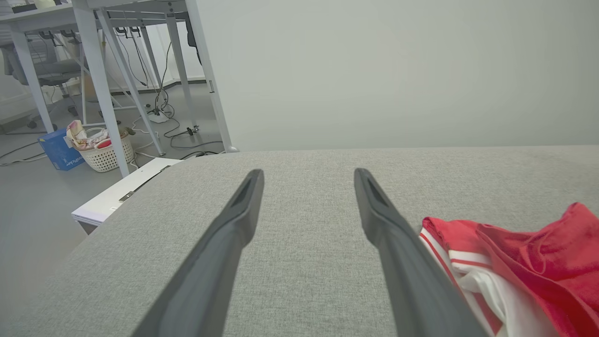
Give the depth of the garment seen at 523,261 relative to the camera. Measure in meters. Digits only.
0.159
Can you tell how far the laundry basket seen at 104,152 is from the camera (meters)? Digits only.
1.152
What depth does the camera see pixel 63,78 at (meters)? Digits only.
1.835
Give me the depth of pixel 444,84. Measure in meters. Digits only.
0.548
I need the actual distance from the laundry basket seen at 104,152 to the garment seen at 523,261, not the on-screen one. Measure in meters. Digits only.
1.547
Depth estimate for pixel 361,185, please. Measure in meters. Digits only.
0.095
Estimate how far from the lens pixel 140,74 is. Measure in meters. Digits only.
2.307
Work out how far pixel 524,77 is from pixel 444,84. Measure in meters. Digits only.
0.178
